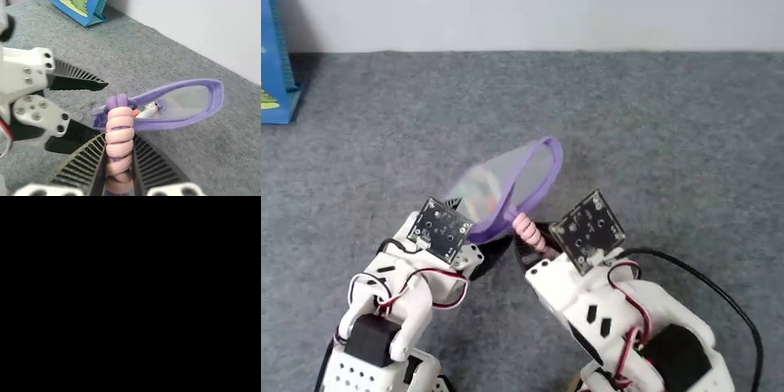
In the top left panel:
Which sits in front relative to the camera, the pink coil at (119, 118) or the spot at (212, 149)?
In the depth comparison of the pink coil at (119, 118) and the spot at (212, 149), the closer one is the pink coil at (119, 118).
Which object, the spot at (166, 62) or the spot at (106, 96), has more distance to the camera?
Measured from the camera, the farther of the spot at (166, 62) and the spot at (106, 96) is the spot at (166, 62).
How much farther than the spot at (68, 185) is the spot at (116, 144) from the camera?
Along the viewing axis, the spot at (116, 144) lies beyond the spot at (68, 185) by 1.1 inches.
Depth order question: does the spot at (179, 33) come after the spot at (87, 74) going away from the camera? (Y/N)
Y.
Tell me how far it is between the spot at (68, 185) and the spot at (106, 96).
The Euclidean distance from the spot at (68, 185) to the spot at (106, 96) measures 12.2 inches.
